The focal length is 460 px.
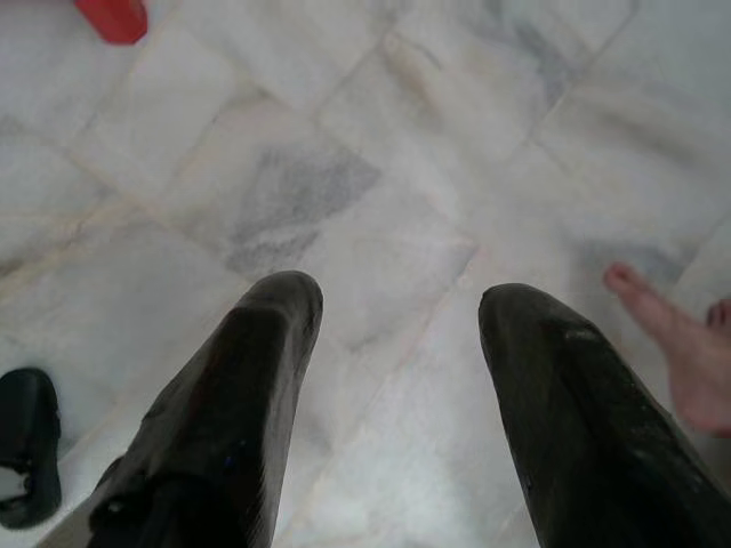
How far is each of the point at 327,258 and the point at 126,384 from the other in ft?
1.087

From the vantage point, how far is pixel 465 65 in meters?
0.752

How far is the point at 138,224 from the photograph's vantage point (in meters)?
0.667

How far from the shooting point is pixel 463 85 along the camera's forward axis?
2.448 ft

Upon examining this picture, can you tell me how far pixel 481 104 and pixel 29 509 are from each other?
85.4 centimetres

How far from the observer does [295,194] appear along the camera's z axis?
0.694 meters

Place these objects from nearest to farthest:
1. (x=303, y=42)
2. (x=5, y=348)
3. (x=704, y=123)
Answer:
1. (x=5, y=348)
2. (x=303, y=42)
3. (x=704, y=123)

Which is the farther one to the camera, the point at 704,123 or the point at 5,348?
the point at 704,123

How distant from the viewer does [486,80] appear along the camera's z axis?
75.2 cm

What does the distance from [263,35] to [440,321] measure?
0.527 meters

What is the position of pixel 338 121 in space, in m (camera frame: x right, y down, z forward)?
(-0.038, -0.230, 0.717)

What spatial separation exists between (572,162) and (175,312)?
0.671 m

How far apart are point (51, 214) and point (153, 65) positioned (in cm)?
26.9

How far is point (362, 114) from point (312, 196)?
0.156m

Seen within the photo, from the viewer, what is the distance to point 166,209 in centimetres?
67.4

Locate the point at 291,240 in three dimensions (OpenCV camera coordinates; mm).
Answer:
(-106, -42, 685)

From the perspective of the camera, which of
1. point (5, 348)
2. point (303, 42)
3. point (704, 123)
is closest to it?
point (5, 348)

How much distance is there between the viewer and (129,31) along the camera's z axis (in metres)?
0.681

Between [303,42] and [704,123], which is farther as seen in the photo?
[704,123]

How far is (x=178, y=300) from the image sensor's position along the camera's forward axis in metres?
0.658

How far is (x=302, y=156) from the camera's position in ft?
2.308

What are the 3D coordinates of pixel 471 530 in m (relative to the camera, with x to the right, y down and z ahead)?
(0.155, 0.375, 0.650)

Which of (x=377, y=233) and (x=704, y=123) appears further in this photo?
(x=704, y=123)
